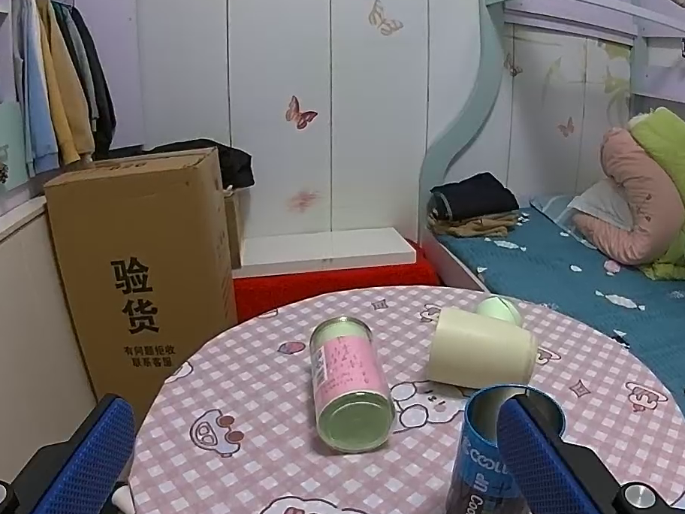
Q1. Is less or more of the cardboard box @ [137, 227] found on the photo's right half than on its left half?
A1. less

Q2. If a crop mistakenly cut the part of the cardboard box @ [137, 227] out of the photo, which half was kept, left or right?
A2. right

